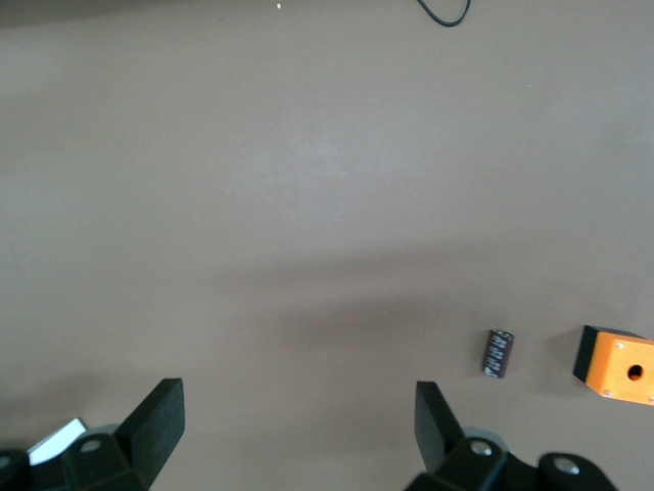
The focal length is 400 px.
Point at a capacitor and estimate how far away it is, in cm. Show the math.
Position in the image: (501, 340)
Opposite edges: (491, 375), (502, 331)
Size in the image = sqrt((502 - 491)^2 + (375 - 331)^2) = 45 px
True size ≈ 6.5 cm
Distance from the camera = focal length * true size / size in the image = 400 * 6.5 / 45 = 57.8 cm
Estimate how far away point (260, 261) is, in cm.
56.1
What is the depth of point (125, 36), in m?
0.532
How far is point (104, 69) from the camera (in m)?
0.538
